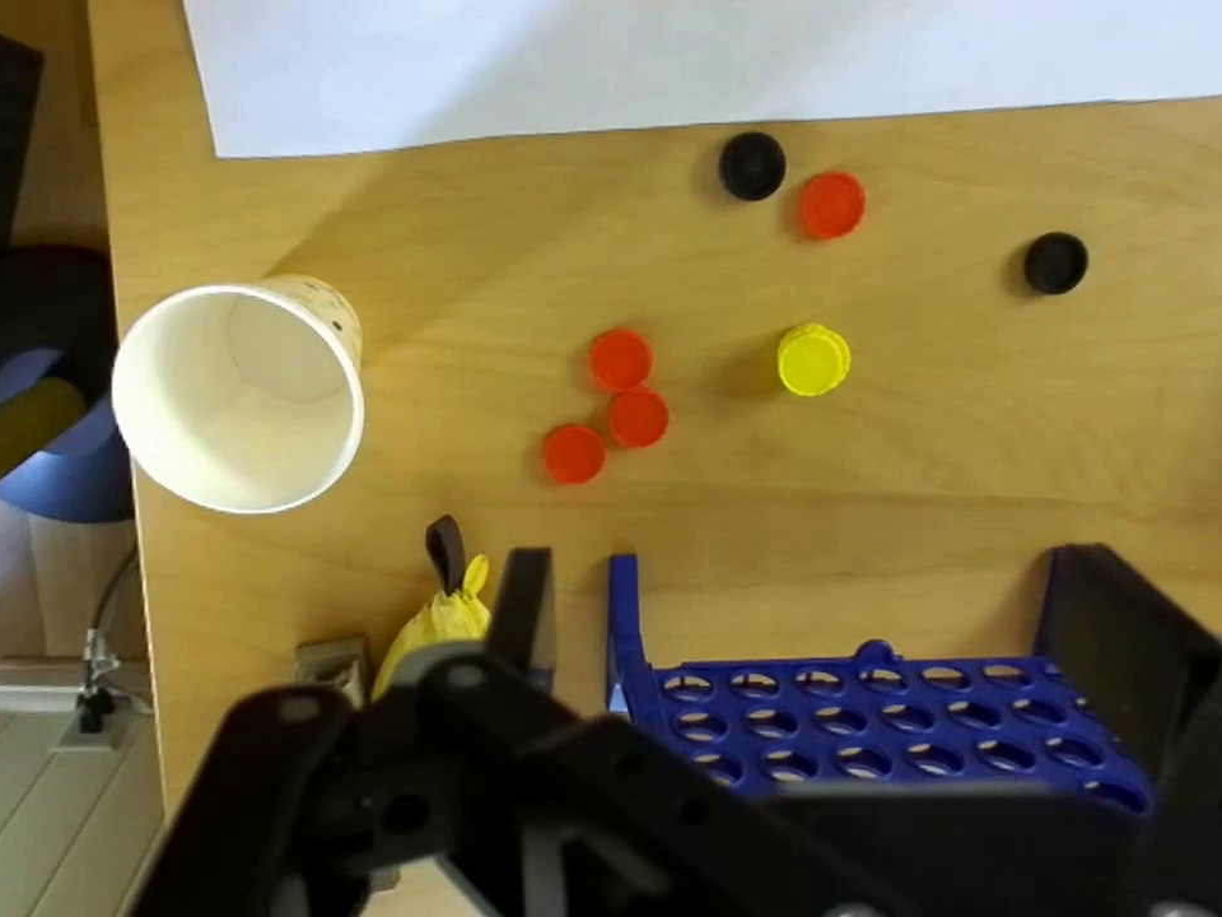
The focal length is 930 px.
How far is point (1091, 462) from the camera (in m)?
0.521
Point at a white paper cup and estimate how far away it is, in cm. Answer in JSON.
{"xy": [241, 399], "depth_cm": 44.2}
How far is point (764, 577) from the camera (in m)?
0.531
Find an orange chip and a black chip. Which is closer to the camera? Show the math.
Orange chip: at (572, 455), depth ≈ 48.6 cm
Black chip: at (754, 168), depth ≈ 44.2 cm
Depths: 44.2 < 48.6
Closer: black chip
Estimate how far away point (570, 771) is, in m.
0.091
